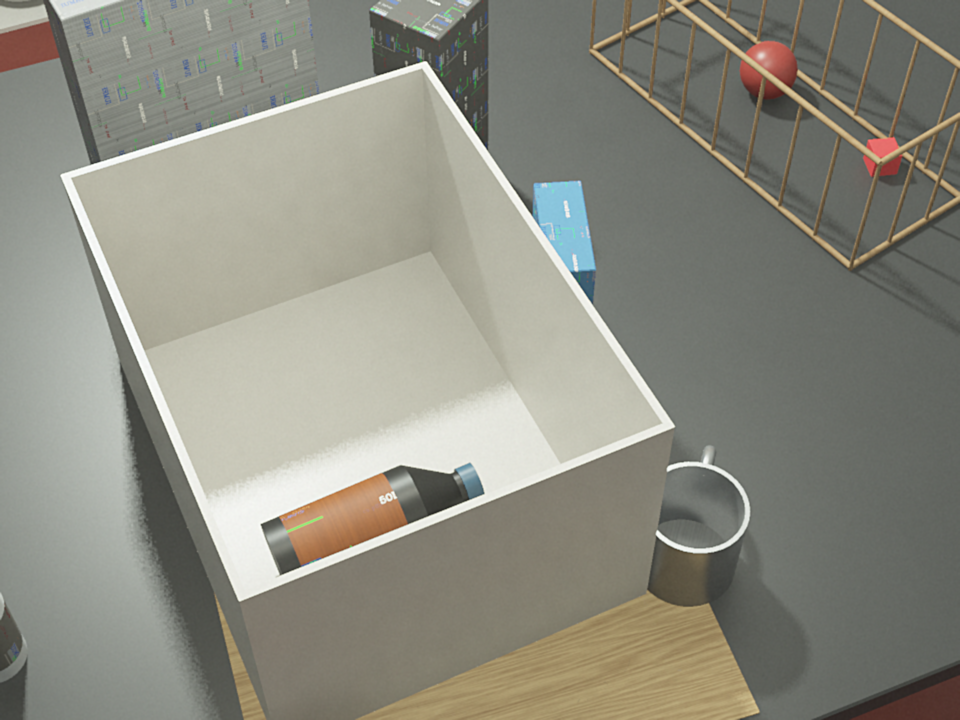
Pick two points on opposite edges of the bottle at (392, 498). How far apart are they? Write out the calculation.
Actual span ≈ 16.7 cm
Edge pixels: (269, 548), (473, 467)
Span in pixels = √((473 - 269)² + (548 - 467)²) = 219 px
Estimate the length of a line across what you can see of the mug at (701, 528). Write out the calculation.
Actual span ≈ 12.2 cm
Edge pixels: (688, 606), (715, 449)
Span in pixels = √((715 - 688)² + (606 - 449)²) = 159 px
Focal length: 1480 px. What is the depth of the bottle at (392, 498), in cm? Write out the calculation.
Distance from the camera = focal length · actual span / span in pixels = 1480 · 16.7 / 219 = 112.9 cm
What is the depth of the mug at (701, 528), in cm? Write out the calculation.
Distance from the camera = focal length · actual span / span in pixels = 1480 · 12.2 / 159 = 113.6 cm
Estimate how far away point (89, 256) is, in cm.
113.6
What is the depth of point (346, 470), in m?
1.21
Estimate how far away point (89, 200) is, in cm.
113.3
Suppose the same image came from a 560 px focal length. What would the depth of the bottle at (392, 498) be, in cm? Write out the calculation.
Distance from the camera = focal length · actual span / span in pixels = 560 · 16.7 / 219 = 42.7 cm
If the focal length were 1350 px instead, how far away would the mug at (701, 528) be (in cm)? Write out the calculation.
Distance from the camera = focal length · actual span / span in pixels = 1350 · 12.2 / 159 = 103.6 cm
